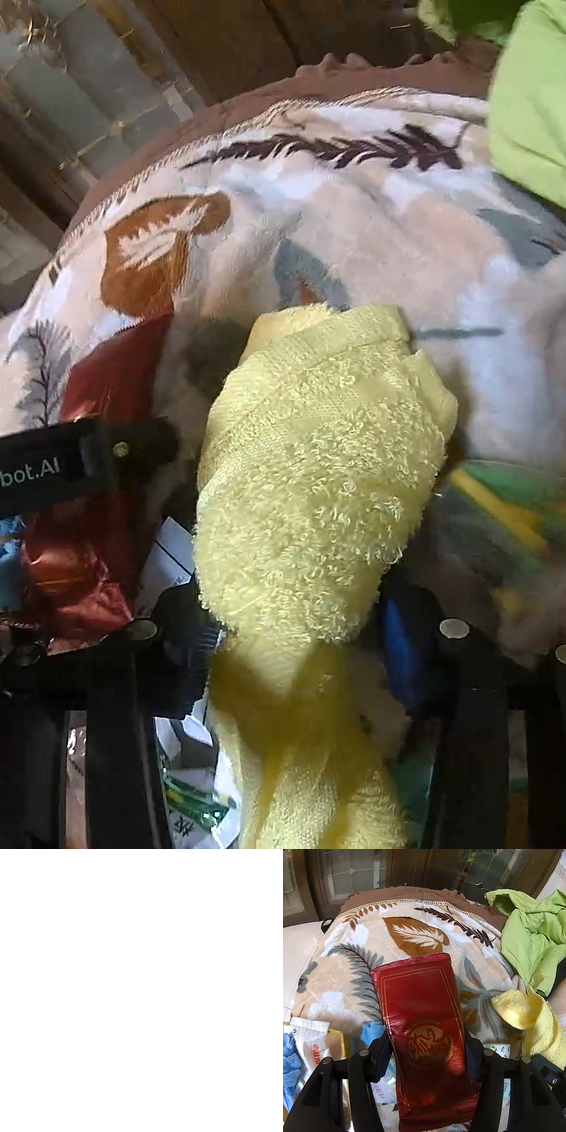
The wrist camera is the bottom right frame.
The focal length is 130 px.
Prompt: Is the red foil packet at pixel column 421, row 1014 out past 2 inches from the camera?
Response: yes

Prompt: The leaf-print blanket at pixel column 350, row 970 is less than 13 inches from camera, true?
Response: yes

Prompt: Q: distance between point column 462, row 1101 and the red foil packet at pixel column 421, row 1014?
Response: approx. 3.3 inches

